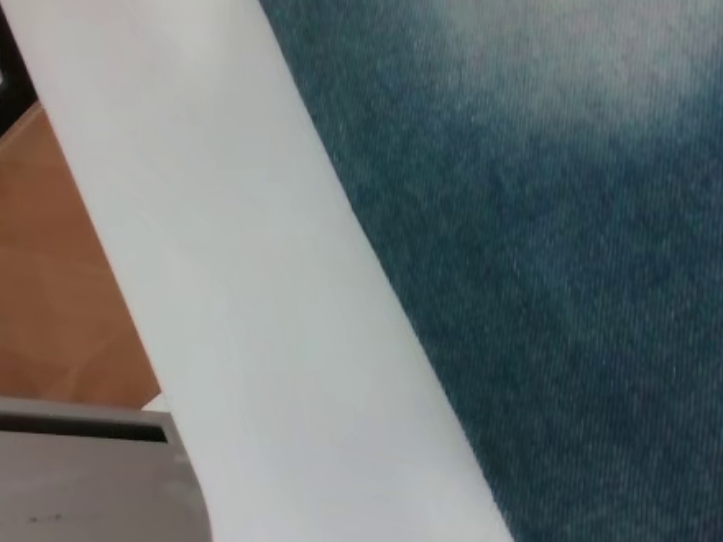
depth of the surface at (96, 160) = 30cm
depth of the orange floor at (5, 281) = 143cm
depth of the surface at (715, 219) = 21cm
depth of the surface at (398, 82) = 25cm
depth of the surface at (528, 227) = 23cm
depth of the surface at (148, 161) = 29cm
